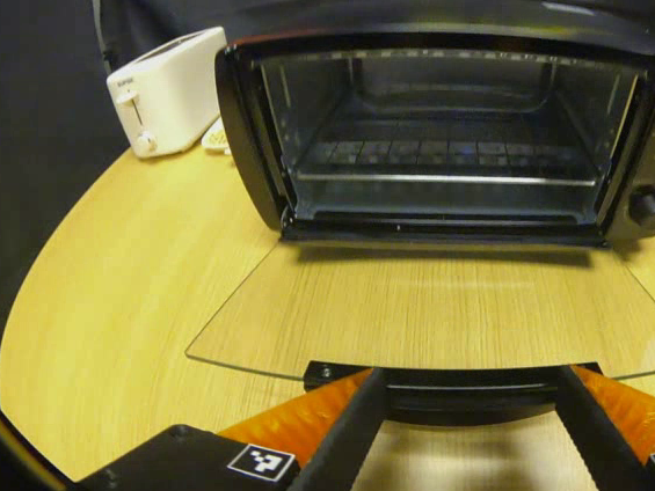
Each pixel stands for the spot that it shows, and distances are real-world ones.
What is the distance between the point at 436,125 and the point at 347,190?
139mm

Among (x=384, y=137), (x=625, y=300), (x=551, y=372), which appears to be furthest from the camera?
(x=384, y=137)

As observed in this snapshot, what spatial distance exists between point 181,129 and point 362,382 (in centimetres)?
46.8

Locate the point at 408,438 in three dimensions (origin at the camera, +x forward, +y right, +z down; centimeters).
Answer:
(19.7, 3.7, 13.4)

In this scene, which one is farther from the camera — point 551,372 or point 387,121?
point 387,121

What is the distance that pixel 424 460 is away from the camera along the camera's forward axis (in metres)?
0.184

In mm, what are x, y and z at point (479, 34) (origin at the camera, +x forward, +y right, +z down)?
(157, 71, -131)

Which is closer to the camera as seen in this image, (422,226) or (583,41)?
(583,41)

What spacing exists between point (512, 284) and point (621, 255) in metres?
0.108

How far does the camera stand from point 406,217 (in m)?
0.279

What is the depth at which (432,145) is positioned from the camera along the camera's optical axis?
316mm

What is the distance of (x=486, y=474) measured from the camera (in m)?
0.166

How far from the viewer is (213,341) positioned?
0.923 feet

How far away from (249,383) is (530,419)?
0.189 m

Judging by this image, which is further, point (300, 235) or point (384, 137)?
point (384, 137)

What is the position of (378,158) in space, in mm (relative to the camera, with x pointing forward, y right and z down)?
(307, 41, -84)

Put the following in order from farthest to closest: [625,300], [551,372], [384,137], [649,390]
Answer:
1. [384,137]
2. [625,300]
3. [649,390]
4. [551,372]

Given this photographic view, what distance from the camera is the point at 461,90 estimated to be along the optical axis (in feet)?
1.267

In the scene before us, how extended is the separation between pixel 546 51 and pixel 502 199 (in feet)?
0.461

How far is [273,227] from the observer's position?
31.4 centimetres

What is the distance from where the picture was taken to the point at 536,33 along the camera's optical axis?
5.80 inches

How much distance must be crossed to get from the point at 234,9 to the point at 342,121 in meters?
0.485

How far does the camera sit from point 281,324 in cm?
27.9
